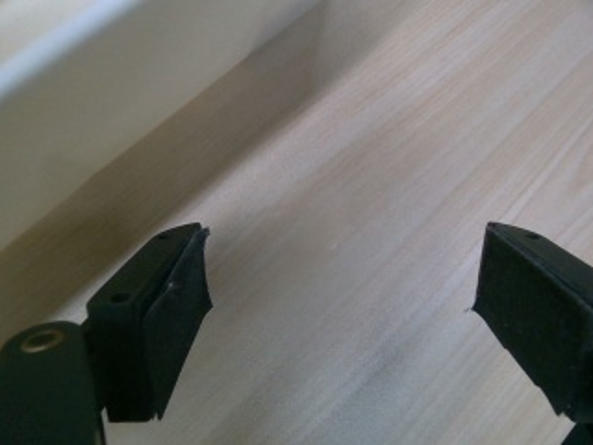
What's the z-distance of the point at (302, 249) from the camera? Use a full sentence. The camera sees the point at (302, 249) at a depth of 134 millimetres.
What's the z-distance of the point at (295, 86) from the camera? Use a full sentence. The camera sees the point at (295, 86) at a depth of 133 millimetres.
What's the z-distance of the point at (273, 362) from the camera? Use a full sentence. The camera sees the point at (273, 362) at a depth of 131 millimetres.
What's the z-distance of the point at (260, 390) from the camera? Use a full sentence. The camera sees the point at (260, 390) at a depth of 130 millimetres.
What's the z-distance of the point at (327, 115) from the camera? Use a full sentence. The camera sees the point at (327, 115) at a depth of 136 millimetres.
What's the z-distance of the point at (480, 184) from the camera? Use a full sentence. The camera sees the point at (480, 184) at a depth of 152 millimetres.
